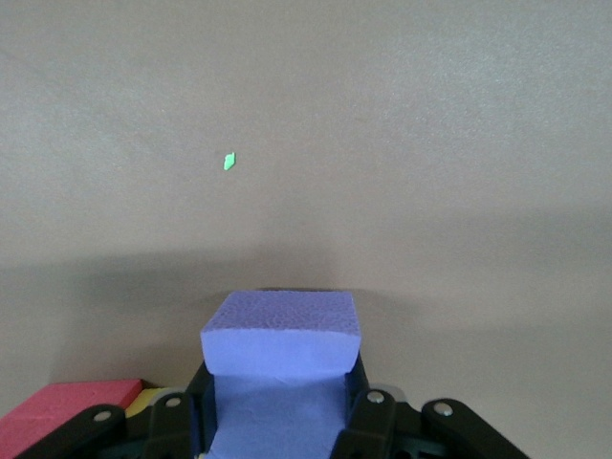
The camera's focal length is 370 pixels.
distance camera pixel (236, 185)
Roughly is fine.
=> Approx. 0.19 m.
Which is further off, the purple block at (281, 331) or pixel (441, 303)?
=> Pixel (441, 303).
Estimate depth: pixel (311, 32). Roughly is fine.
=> Approx. 0.18 m.
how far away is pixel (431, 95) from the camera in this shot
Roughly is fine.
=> Approx. 0.18 m.
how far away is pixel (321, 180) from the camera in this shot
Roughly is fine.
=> Approx. 0.19 m.
